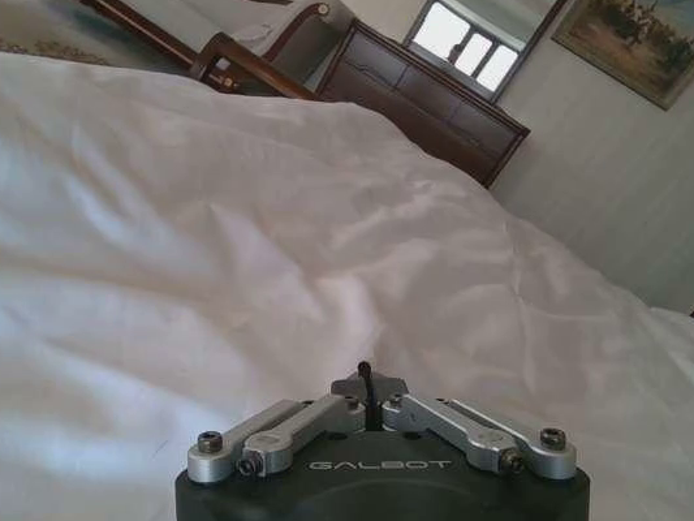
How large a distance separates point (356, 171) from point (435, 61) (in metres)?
2.761

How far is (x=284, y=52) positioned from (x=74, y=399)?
9.269 ft

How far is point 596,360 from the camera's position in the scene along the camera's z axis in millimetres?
604

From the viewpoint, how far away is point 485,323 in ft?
1.577

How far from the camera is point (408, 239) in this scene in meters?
0.600

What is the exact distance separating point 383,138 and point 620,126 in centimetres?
249.3

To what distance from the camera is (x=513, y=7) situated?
3056 millimetres

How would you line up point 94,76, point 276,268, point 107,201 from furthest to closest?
1. point 94,76
2. point 276,268
3. point 107,201

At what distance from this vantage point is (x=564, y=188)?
3.263 metres

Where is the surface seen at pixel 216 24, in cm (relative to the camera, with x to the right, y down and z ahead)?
(-82.7, -150.1, 325.9)

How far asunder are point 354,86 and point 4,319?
2.928 meters

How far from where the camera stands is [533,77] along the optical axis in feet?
10.302

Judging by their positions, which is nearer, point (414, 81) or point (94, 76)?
point (94, 76)

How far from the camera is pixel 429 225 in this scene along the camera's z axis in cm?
69.7

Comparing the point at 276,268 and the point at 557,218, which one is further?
the point at 557,218

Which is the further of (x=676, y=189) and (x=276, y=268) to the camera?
(x=676, y=189)

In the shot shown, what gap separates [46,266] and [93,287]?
22mm

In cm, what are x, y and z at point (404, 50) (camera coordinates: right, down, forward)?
(31.6, -115.9, 285.0)

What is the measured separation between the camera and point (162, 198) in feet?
1.074

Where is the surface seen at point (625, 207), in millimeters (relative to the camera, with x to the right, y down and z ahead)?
(1731, -327, 3215)

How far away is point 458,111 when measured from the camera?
2.855 meters

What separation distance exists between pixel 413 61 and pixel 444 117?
1.146ft

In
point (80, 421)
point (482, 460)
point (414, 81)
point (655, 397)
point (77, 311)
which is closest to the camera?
point (482, 460)
